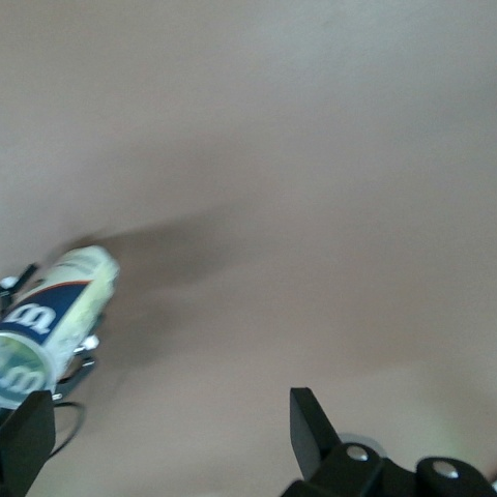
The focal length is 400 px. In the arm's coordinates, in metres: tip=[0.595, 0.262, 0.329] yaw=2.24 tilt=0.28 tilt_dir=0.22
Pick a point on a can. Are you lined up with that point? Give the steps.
Can: pixel (23, 356)
Going straight down, the gripper lands at: (221, 199)
Offset right in the picture: about -0.167 m
Offset up in the picture: about -0.104 m
Picture right, in the arm's axes = (cos(yaw), sin(yaw)) = (cos(2.24), sin(2.24)) = (-0.620, 0.784)
Picture up, in the arm's axes = (-sin(yaw), cos(yaw)) = (-0.784, -0.620)
Move = offset right * picture right + offset up * picture up = -0.167 * (-0.620, 0.784) + (-0.104) * (-0.784, -0.620) = (0.185, -0.066) m
New position = tip + move = (0.595, 0.262) + (0.185, -0.066) = (0.780, 0.196) m
Distance to move = sqrt(0.185^2 + (-0.066)^2) = 0.196 m
Lined up (within 0.02 m)? 0.196 >= 0.02, so no
